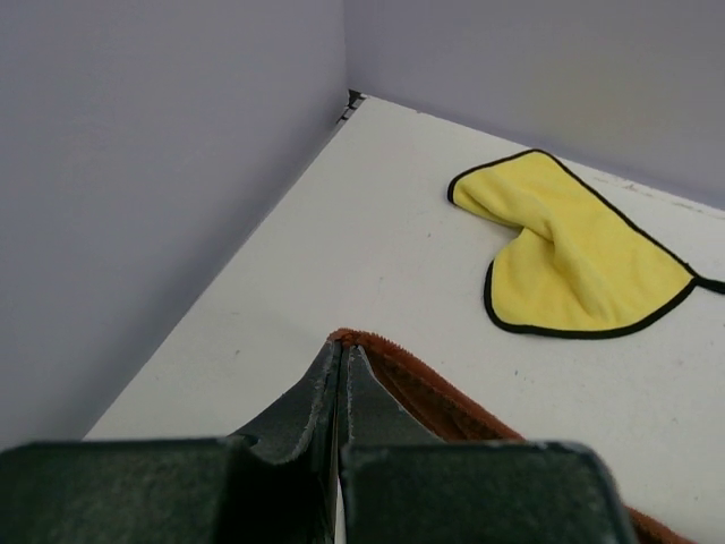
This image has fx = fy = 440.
**Question:** Which is nearer to the camera, would you say: point (x=470, y=277) or point (x=111, y=409)?
(A) point (x=111, y=409)
(B) point (x=470, y=277)
**Answer:** A

**Question:** Tell me how far into the scene point (x=228, y=385) sits, measured from the camera.
(A) 1889 mm
(B) 460 mm
(C) 932 mm
**Answer:** B

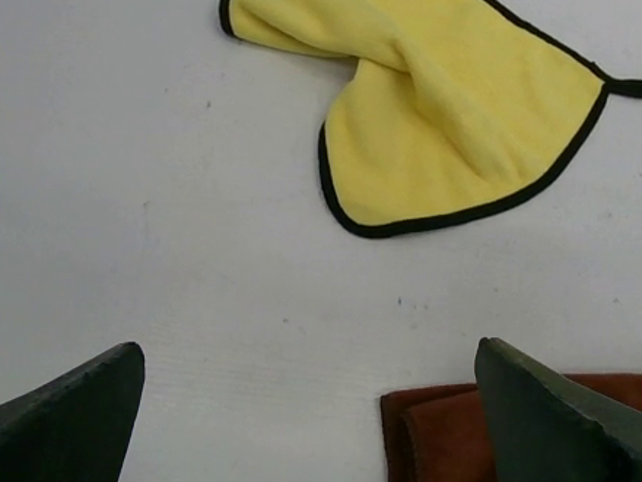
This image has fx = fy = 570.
**Question:** Which is nearer to the camera, would you say: point (x=415, y=454) or point (x=48, y=47)?
(A) point (x=415, y=454)
(B) point (x=48, y=47)
**Answer:** A

**Question:** Tell me how far into the scene point (x=108, y=437) sits, measured from the camera.
(A) 124 mm
(B) 81 mm
(C) 190 mm
(D) 292 mm
**Answer:** A

